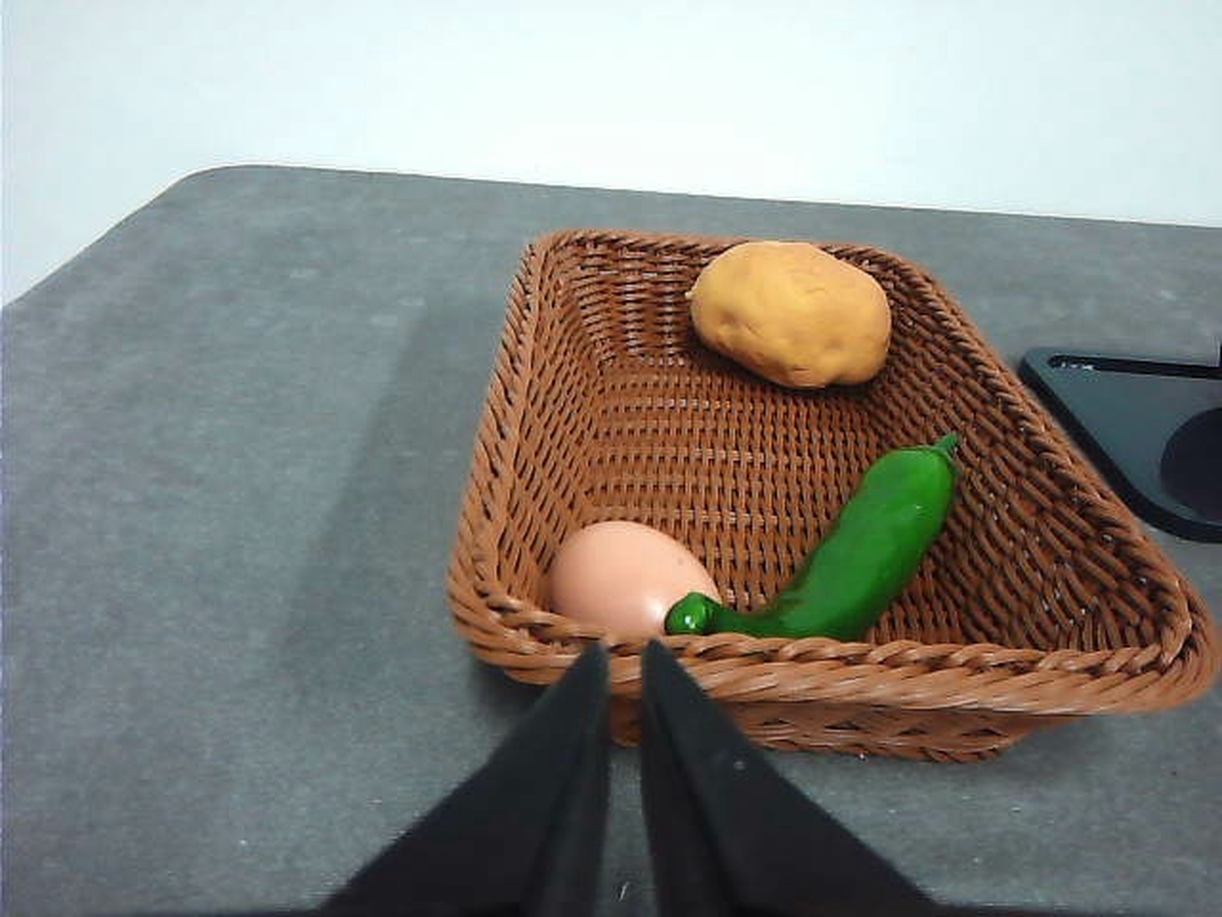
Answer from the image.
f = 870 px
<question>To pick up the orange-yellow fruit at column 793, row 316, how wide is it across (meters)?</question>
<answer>0.063 meters</answer>
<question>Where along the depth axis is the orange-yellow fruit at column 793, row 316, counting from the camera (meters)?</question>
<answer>0.377 meters</answer>
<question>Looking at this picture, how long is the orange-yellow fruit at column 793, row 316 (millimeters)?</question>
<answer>93 millimeters</answer>
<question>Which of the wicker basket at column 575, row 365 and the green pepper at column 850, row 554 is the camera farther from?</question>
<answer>The wicker basket</answer>
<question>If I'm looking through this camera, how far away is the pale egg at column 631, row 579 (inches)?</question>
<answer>9.5 inches</answer>
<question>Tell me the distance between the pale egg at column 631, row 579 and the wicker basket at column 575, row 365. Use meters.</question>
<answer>0.169 meters</answer>
